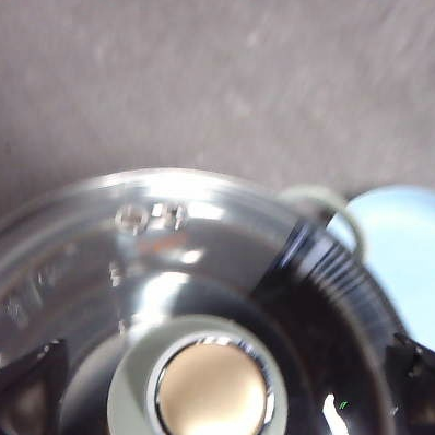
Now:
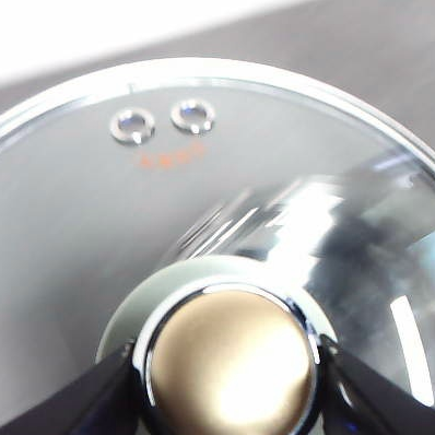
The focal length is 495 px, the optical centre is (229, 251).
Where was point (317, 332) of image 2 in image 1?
moved
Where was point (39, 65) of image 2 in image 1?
out of view
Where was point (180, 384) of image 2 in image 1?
moved
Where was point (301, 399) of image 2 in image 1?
moved
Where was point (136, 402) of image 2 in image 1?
on the gripper
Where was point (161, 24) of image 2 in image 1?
out of view
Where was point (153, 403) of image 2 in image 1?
moved
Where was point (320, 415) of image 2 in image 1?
on the gripper
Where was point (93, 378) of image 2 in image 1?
on the gripper
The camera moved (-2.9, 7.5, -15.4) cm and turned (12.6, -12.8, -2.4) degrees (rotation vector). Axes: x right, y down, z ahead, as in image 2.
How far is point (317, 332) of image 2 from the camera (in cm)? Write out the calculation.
Match in image 1: it moved, so can't triangulate
Depth by eye ≈ 12.2 cm
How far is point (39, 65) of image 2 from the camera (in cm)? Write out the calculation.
Match in image 1: out of view, so can't triangulate
Depth by eye ≈ 72.1 cm
